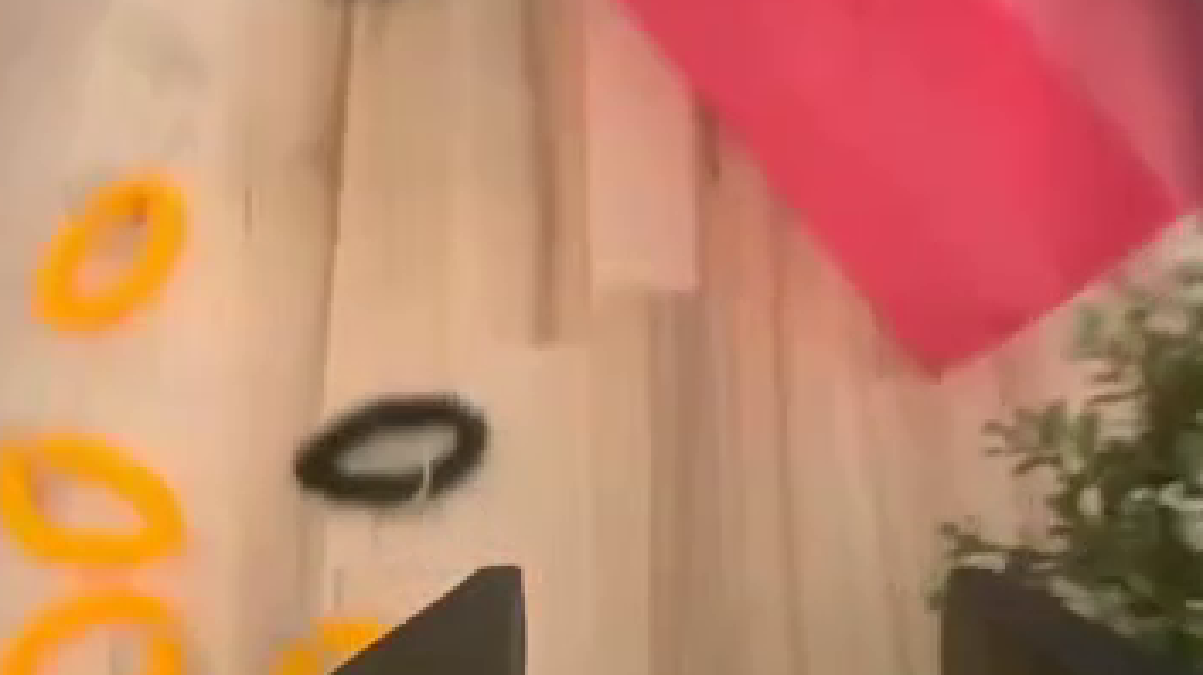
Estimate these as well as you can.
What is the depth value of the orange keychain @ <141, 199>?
The orange keychain @ <141, 199> sits about 390 millimeters away.
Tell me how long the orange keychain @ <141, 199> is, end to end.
I'd guess 64 millimeters.
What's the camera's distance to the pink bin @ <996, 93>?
Somewhere near 495 millimeters.
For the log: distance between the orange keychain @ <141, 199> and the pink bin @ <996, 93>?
Estimated: 359 millimeters.
